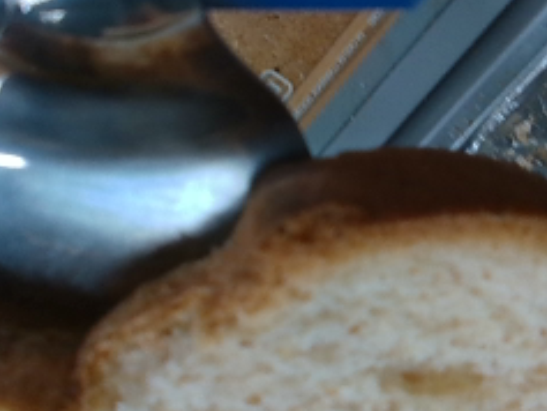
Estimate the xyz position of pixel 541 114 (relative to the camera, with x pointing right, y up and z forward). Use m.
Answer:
(0.081, 0.028, 0.216)

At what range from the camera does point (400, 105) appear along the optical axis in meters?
0.22

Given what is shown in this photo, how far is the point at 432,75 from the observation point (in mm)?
218

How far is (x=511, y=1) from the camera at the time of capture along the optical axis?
0.679 feet

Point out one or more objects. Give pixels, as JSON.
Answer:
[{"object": "toast", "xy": [384, 317]}]

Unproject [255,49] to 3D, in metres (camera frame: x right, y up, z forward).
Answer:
(-0.007, 0.062, 0.281)

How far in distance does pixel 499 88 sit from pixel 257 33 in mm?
104

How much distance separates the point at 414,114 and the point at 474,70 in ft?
0.07

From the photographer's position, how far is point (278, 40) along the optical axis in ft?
0.92

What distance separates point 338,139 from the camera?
9.04 inches

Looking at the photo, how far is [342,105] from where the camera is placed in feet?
0.74

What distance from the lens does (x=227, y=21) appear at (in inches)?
10.79

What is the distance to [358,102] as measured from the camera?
226 mm

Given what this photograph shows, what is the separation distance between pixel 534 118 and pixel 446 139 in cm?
2.7
